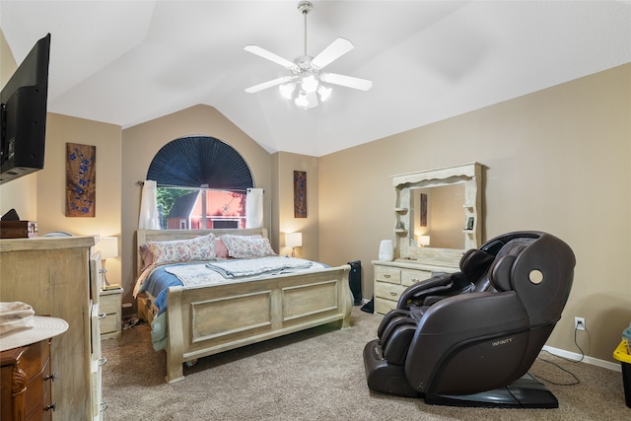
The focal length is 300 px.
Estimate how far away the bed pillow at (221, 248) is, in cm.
416.4
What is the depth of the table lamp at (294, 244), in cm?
480.5
